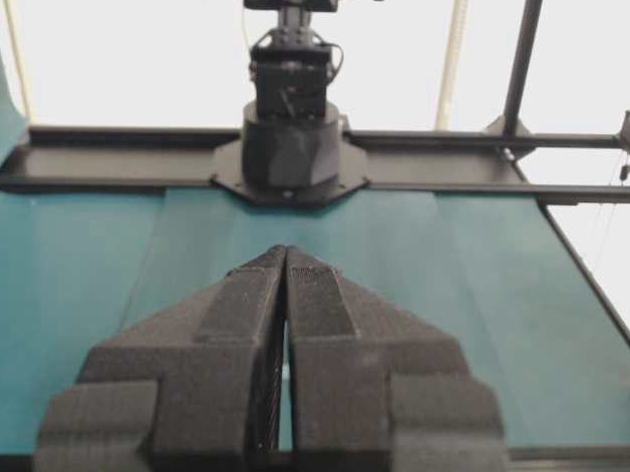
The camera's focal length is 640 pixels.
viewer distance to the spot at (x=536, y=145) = 98.1 cm
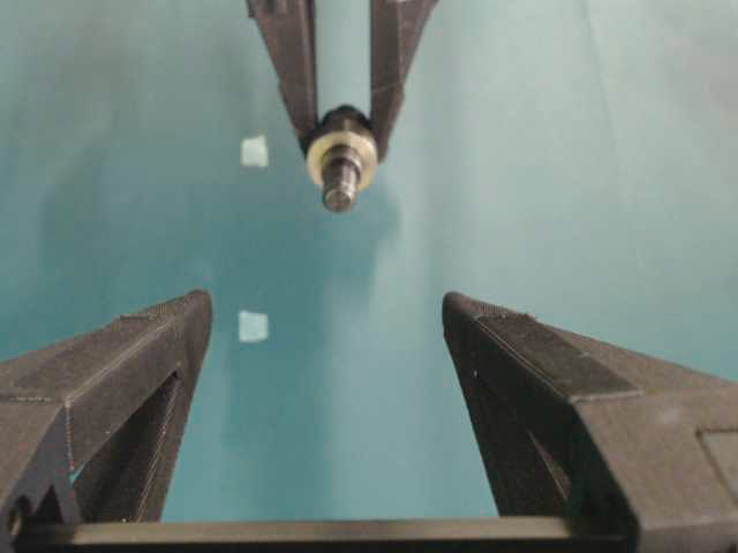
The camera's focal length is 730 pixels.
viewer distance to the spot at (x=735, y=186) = 37.3 cm
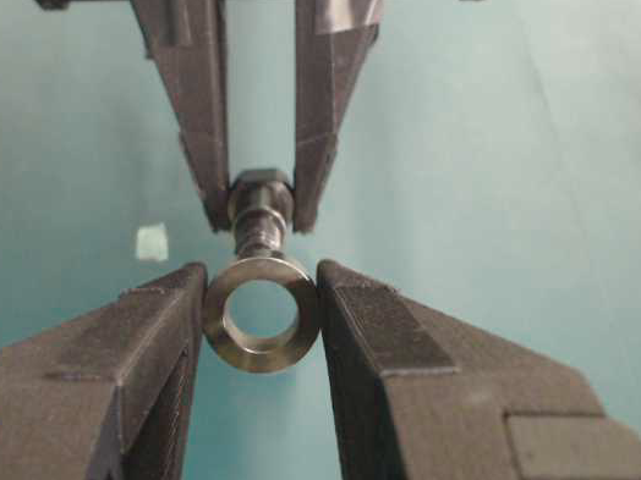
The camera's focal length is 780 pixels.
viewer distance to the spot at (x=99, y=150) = 32.3 cm
